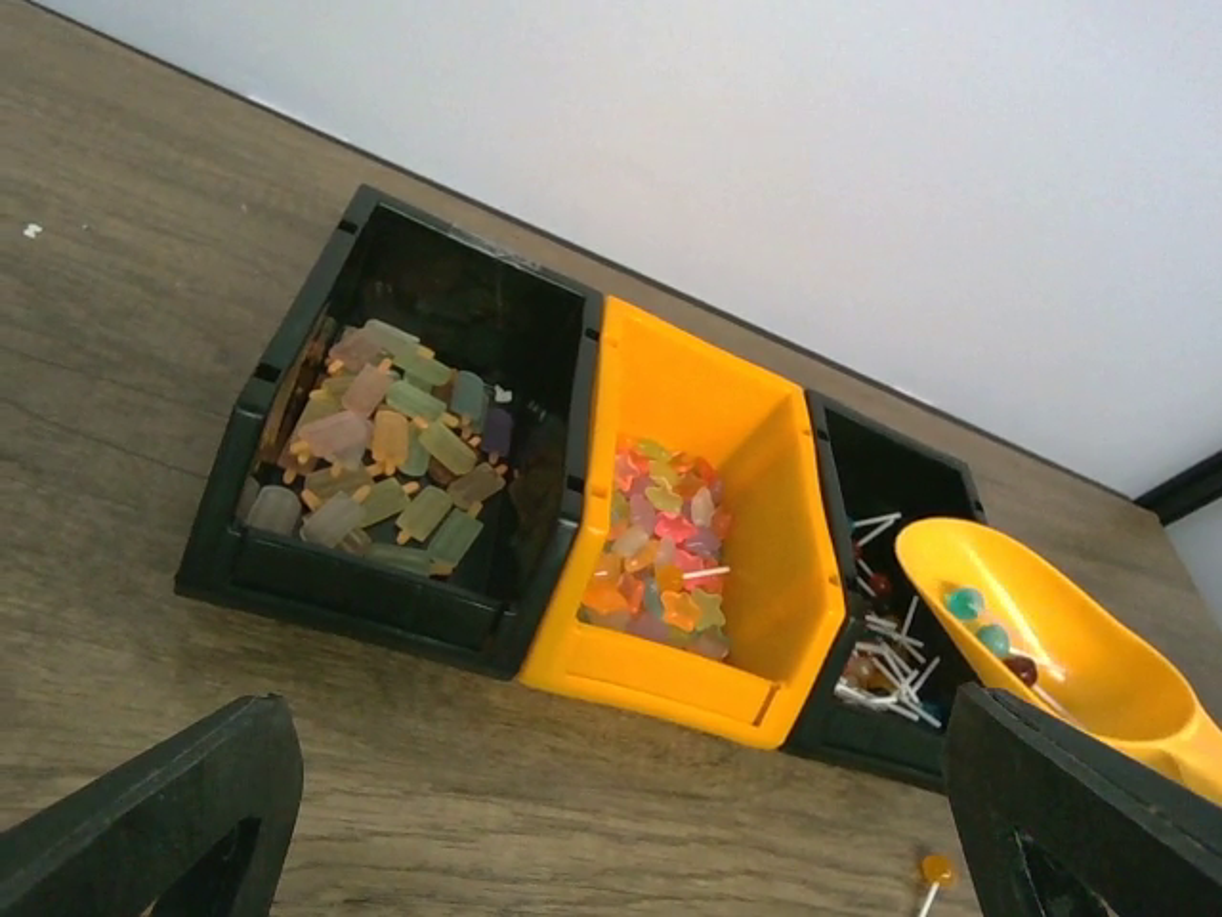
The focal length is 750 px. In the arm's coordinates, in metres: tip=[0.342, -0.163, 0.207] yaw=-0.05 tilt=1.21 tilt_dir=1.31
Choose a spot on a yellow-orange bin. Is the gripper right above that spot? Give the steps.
Yellow-orange bin: at (673, 390)
Where the gripper would land: below the image
Gap right in the image ≈ 0.109 m
Gap up in the image ≈ 0.251 m
Image right, in the arm's axes = (cos(yaw), sin(yaw)) = (cos(-0.05), sin(-0.05)) = (0.999, -0.050)
Image up, in the arm's axes = (-sin(yaw), cos(yaw)) = (0.050, 0.999)
Move = gap right · image right + gap up · image up = 0.109 · (0.999, -0.050) + 0.251 · (0.050, 0.999) = (0.121, 0.245) m
Goal = tip + move = (0.342, -0.163) + (0.121, 0.245) = (0.463, 0.082) m
Length of the move = √(0.121² + 0.245²) = 0.273 m
Lined up (within 0.02 m)? 0.273 ≥ 0.02, so no
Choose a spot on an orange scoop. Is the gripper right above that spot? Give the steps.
Orange scoop: at (1104, 679)
Where the gripper would land: below the image
Gap right in the image ≈ 0.255 m
Gap up in the image ≈ 0.092 m
Image right, in the arm's axes = (cos(yaw), sin(yaw)) = (cos(-0.05), sin(-0.05)) = (0.999, -0.050)
Image up, in the arm's axes = (-sin(yaw), cos(yaw)) = (0.050, 0.999)
Move = gap right · image right + gap up · image up = 0.255 · (0.999, -0.050) + 0.092 · (0.050, 0.999) = (0.259, 0.079) m
Goal = tip + move = (0.342, -0.163) + (0.259, 0.079) = (0.601, -0.084) m
Length of the move = √(0.259² + 0.079²) = 0.271 m
Lined up (within 0.02 m)? 0.271 ≥ 0.02, so no
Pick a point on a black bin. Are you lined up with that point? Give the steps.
Black bin: at (499, 316)
Where the gripper would land: below the image
Gap right in the image ≈ 0.013 m
Gap up in the image ≈ 0.260 m
Image right, in the arm's axes = (cos(yaw), sin(yaw)) = (cos(-0.05), sin(-0.05)) = (0.999, -0.050)
Image up, in the arm's axes = (-sin(yaw), cos(yaw)) = (0.050, 0.999)
Move = gap right · image right + gap up · image up = 0.013 · (0.999, -0.050) + 0.260 · (0.050, 0.999) = (0.026, 0.259) m
Goal = tip + move = (0.342, -0.163) + (0.026, 0.259) = (0.368, 0.096) m
Length of the move = √(0.026² + 0.259²) = 0.260 m
Lined up (within 0.02 m)? 0.260 ≥ 0.02, so no
